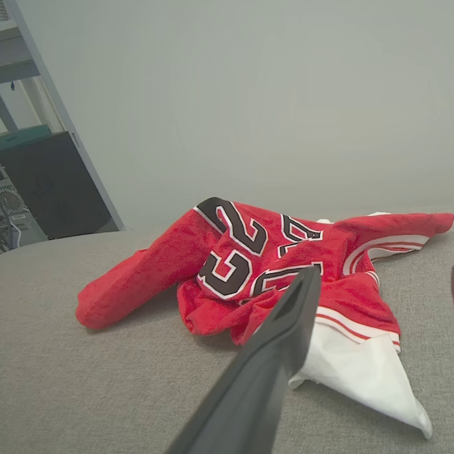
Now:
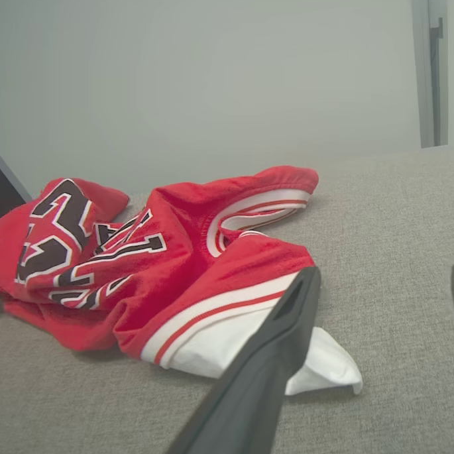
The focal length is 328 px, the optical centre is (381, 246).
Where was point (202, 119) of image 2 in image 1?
[275, 157]
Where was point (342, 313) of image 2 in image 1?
[414, 360]
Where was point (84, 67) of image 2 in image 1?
[182, 105]
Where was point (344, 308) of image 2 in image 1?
[415, 356]
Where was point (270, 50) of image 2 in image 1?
[343, 102]
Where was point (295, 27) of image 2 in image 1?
[368, 84]
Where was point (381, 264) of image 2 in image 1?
[447, 318]
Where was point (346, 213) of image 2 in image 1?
[412, 263]
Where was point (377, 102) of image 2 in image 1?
[434, 153]
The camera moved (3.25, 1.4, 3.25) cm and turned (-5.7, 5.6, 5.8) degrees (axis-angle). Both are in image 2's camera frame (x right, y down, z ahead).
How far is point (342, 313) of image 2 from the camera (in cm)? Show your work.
Match in image 1: (414, 360)
Lens distortion: small
Corrected for the turn = (414, 360) rotated by (5.7, -5.6, -5.8) degrees = (391, 322)
Disparity in x = 391 - 342 = 49 px
Pixels from centre = 391 - 381 = 10 px
Depth = (focal length * move right - pixels from centre * move ahead) / disparity = (328 * 3.25 - 10 * 3.25) / 49 = (1066 - 32.5) / 49 = 1033.5 / 49 = 21.1 cm
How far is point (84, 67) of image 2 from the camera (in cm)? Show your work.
Match in image 1: (182, 105)
Lens distortion: too large to triangulate
Depth by eye: about 62.0 cm
